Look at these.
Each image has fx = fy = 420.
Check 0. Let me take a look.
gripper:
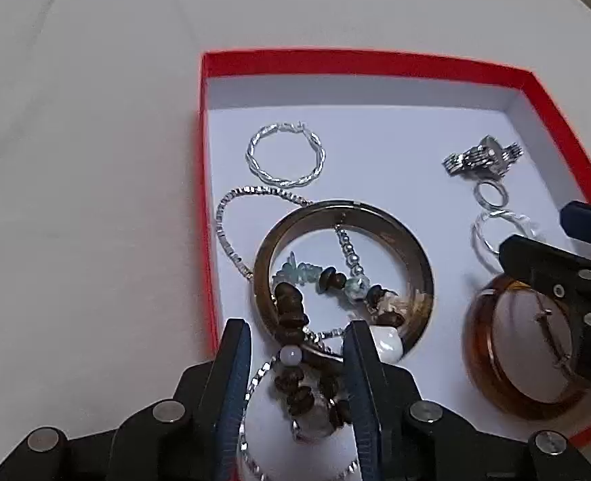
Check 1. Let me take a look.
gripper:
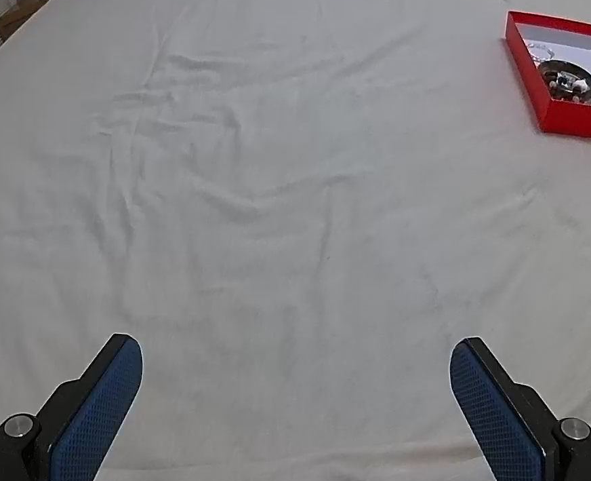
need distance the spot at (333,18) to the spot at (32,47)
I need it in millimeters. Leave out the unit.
623
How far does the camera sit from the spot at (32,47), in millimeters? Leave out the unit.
664
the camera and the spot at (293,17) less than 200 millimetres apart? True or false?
false
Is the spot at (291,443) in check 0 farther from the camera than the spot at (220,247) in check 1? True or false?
false
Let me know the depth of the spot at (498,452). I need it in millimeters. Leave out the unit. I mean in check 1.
78
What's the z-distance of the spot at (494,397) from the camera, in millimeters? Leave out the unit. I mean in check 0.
149
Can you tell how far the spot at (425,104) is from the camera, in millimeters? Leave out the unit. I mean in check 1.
352
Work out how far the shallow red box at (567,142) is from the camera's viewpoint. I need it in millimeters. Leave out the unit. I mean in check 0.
195
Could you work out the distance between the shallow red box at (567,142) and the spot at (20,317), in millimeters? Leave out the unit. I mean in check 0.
284
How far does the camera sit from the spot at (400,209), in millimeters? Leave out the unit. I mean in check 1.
283
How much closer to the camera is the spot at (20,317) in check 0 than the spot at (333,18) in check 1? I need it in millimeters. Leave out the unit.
348
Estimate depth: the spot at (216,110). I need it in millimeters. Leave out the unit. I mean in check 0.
201
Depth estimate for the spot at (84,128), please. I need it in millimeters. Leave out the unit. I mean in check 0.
191
